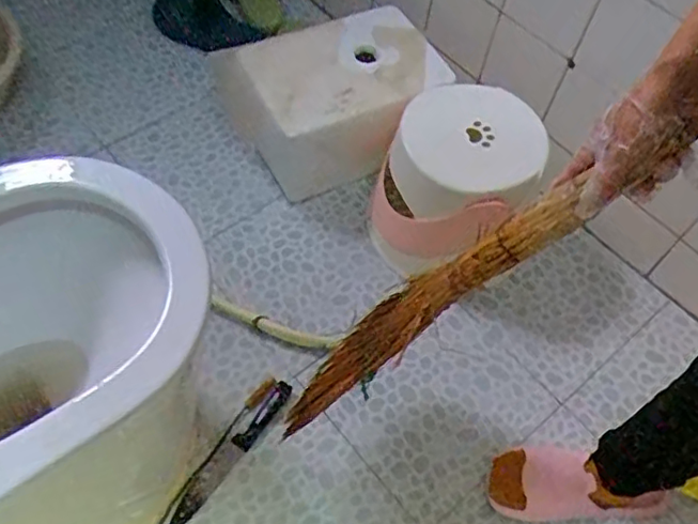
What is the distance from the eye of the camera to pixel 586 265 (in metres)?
1.073

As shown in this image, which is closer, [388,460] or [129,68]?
[388,460]

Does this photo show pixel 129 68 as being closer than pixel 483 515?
No

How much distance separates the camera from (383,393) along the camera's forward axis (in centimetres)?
92.8

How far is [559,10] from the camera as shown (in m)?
0.985

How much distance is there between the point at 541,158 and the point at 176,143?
23.66 inches

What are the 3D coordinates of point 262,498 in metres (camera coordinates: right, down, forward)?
(-0.114, 0.313, 0.841)

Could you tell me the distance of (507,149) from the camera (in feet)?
3.023

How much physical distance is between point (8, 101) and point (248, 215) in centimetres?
41.6

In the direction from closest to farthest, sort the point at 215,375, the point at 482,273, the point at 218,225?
the point at 482,273 < the point at 215,375 < the point at 218,225

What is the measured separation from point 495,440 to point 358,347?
283mm

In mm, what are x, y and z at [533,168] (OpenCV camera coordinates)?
(263, -133, 905)

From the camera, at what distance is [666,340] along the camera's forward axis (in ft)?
3.284

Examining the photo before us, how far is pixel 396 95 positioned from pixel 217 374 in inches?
20.97

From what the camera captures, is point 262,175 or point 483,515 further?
point 262,175

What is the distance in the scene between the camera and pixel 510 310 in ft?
3.339

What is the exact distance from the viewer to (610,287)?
1.061 metres

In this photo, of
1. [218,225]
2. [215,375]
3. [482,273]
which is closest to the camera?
[482,273]

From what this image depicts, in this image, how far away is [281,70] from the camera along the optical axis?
93.8 cm

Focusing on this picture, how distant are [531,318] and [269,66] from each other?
0.567 meters

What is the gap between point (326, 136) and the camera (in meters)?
0.978

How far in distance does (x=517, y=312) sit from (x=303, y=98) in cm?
47.3

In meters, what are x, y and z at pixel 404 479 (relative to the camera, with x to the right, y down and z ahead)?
(0.076, 0.298, 0.873)
